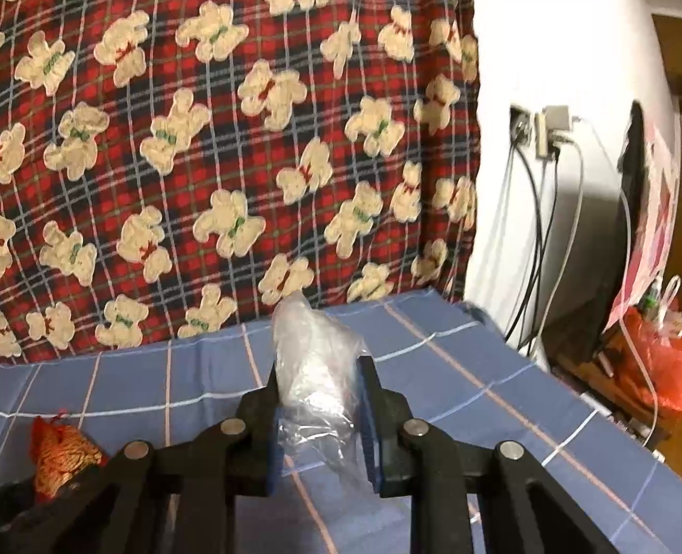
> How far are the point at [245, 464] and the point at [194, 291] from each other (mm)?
about 308 millimeters
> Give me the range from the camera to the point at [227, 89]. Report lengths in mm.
about 269 millimeters
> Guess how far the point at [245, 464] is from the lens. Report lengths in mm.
about 64 millimeters
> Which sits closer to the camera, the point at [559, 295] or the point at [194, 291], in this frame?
the point at [194, 291]
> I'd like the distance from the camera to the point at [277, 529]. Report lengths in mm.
about 149 millimeters
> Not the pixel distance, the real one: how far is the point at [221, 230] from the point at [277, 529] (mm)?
about 285 millimeters
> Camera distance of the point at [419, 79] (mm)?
about 353 millimeters
